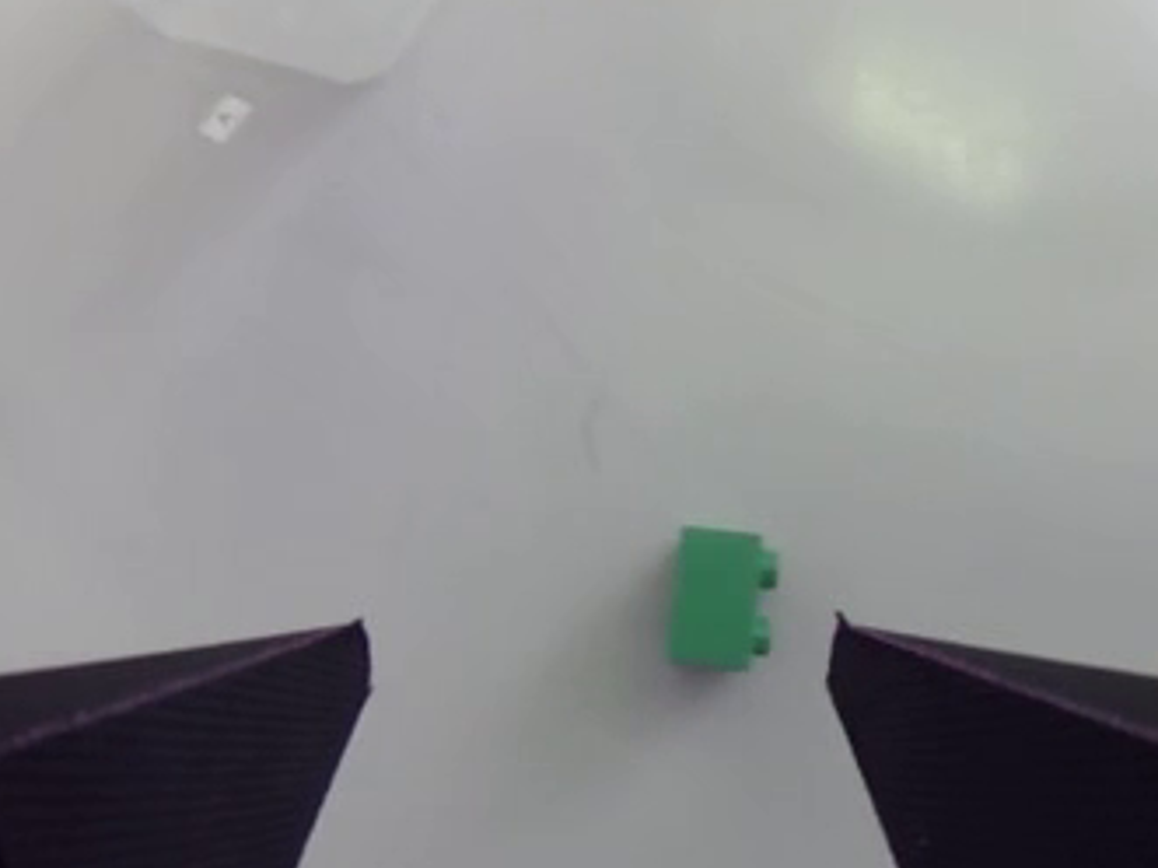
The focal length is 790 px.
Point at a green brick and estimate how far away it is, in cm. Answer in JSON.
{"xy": [722, 600], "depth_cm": 17.6}
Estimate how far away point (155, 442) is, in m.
0.242
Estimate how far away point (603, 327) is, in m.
0.226
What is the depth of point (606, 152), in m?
0.236
